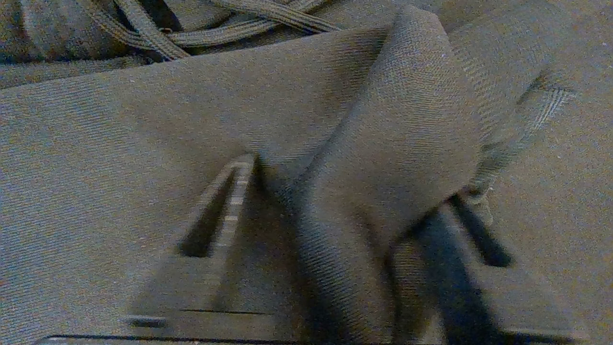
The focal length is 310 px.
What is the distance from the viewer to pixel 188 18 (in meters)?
0.12

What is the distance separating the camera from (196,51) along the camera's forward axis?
0.11 metres

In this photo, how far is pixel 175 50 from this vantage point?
106mm

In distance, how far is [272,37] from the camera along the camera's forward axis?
4.61 inches

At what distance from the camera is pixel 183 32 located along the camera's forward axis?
11.2cm
